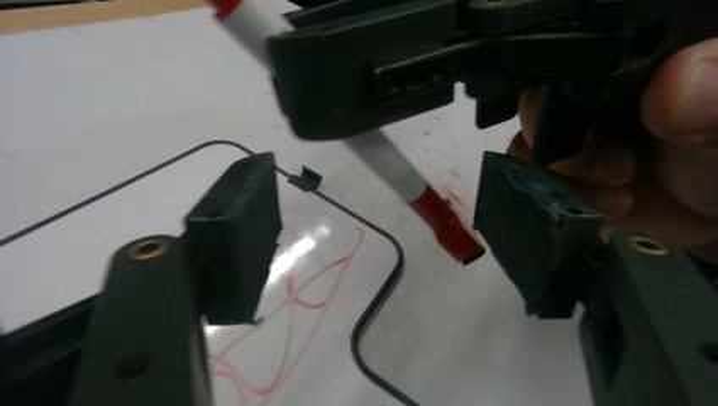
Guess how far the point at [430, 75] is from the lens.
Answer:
Roughly 3.2in from the viewpoint.
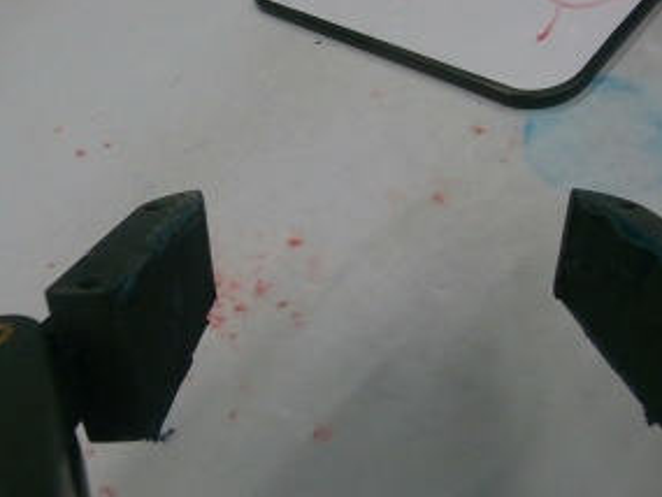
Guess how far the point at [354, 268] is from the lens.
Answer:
Roughly 5.8in from the viewpoint.
